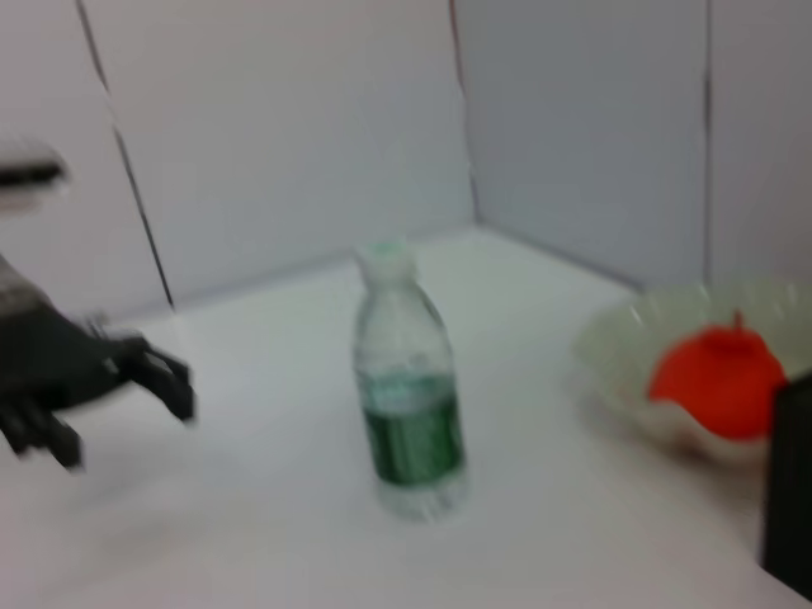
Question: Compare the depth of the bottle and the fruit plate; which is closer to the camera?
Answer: the bottle

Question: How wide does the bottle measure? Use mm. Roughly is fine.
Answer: 56 mm

